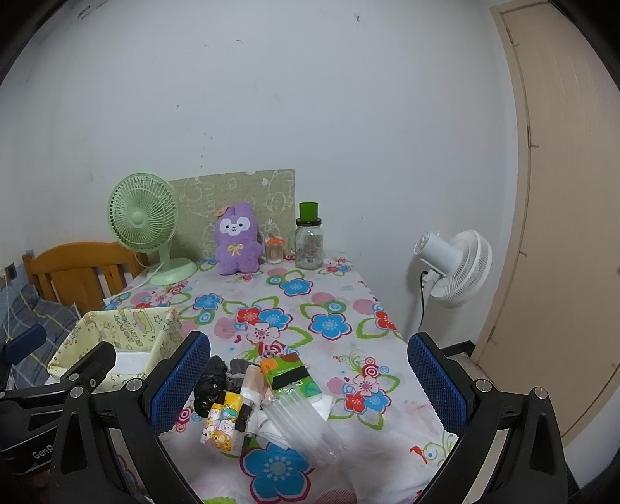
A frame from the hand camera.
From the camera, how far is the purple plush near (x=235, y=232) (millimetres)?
It's roughly 666 millimetres from the lens.
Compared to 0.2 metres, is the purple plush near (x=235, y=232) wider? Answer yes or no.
no
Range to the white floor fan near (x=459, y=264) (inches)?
Roughly 26.7 inches from the viewpoint.
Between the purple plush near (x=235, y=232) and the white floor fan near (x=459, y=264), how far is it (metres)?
Estimated: 0.719 metres.
